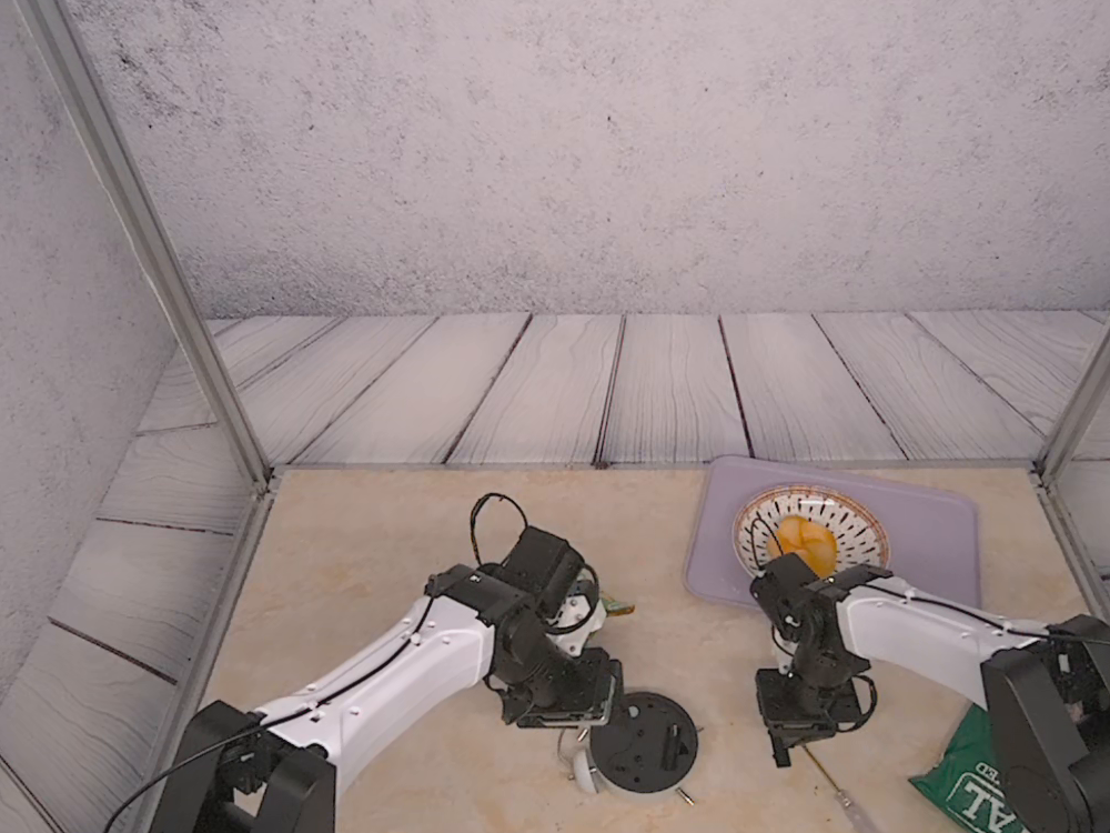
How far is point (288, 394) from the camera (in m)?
1.18
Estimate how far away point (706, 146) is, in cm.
92.0
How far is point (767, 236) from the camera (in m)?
1.00
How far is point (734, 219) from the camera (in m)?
0.98
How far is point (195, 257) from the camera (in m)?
1.01
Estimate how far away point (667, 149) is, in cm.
92.1
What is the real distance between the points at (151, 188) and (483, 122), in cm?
39.0
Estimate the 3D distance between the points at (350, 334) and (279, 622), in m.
0.39
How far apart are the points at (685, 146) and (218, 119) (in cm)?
50.1
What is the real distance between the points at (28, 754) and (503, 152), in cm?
76.8
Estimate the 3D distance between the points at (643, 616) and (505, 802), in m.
0.29
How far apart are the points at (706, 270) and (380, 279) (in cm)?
40.5
